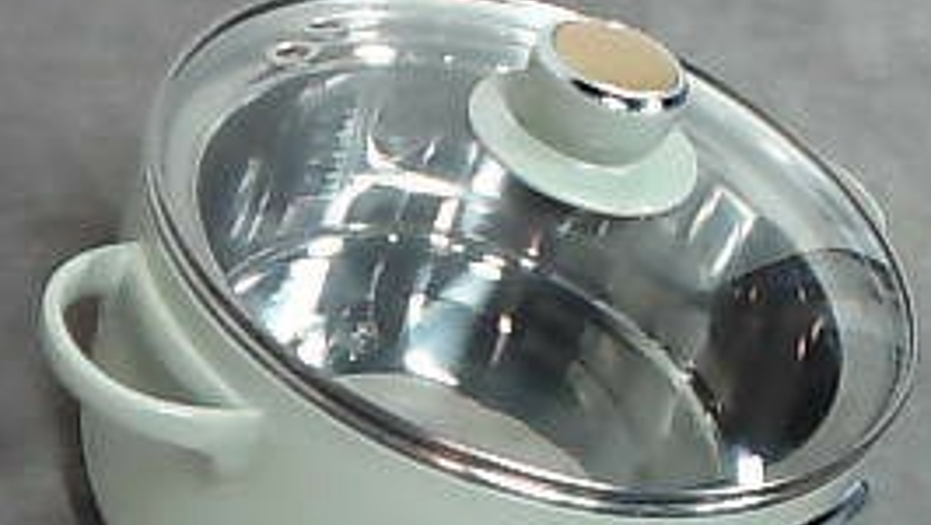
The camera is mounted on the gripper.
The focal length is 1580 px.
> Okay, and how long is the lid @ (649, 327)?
Approximately 23.4 cm.
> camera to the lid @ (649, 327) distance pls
That's 56.7 cm.
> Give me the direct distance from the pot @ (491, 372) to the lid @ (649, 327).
Estimated: 6.1 cm.
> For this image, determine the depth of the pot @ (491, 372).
Looks like 58.4 cm.
